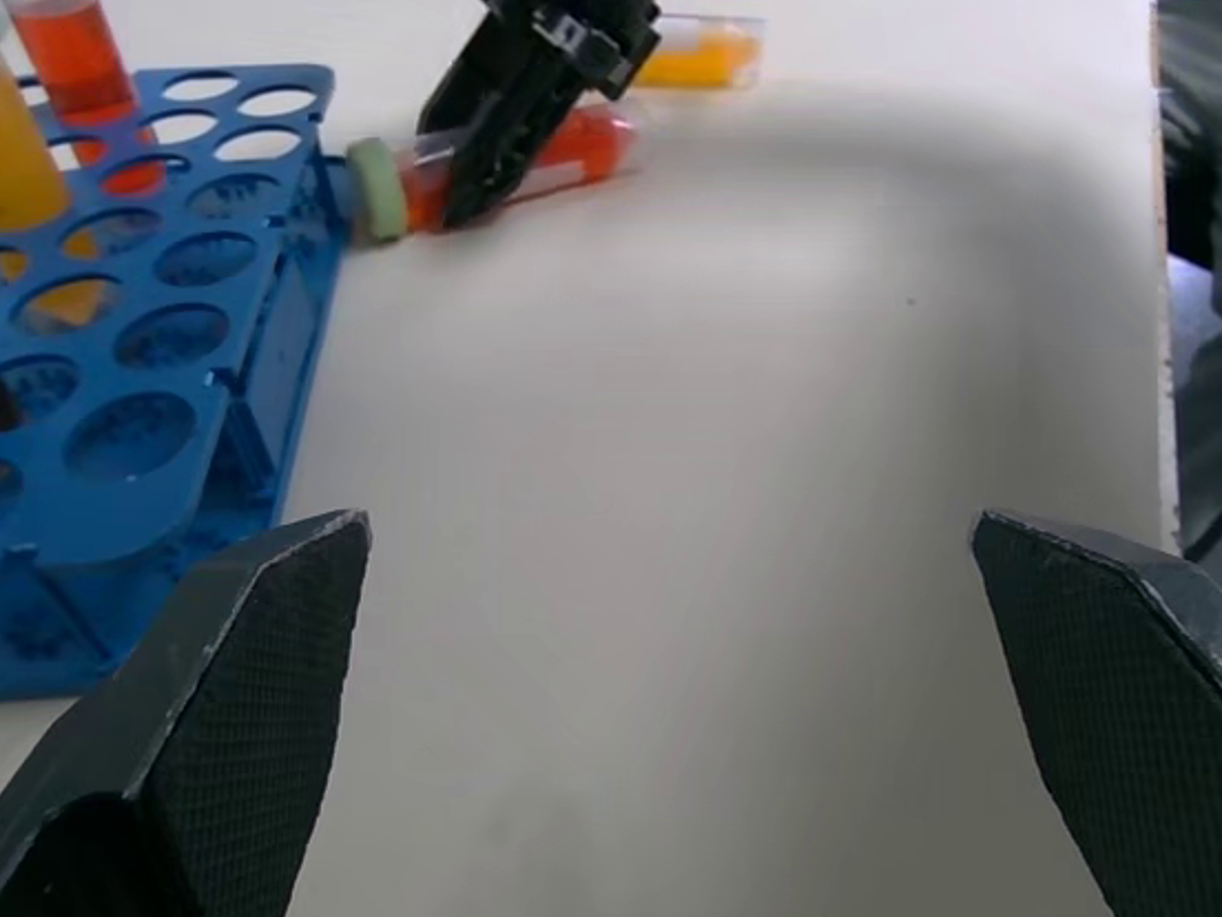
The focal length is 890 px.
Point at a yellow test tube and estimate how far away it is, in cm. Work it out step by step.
Pixel: (700, 60)
Edges: (696, 88), (699, 15)
Span in the image = sqrt((699 - 696)^2 + (88 - 15)^2) = 73 px
True span ≈ 3.3 cm
Distance from the camera = focal length * true span / span in the image = 890 * 3.3 / 73 = 40.2 cm
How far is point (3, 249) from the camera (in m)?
0.253
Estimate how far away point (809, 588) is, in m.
0.207
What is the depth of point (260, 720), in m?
0.072
